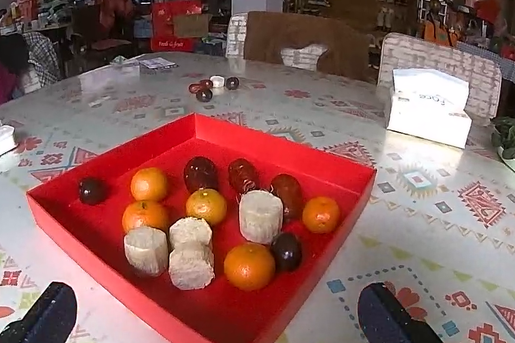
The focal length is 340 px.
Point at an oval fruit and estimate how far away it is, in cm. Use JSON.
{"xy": [247, 266], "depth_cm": 20.8}
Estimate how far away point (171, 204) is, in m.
0.30
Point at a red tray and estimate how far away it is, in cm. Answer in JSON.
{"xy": [226, 327], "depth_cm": 19.6}
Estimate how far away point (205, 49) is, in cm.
259.2
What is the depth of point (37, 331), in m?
0.07
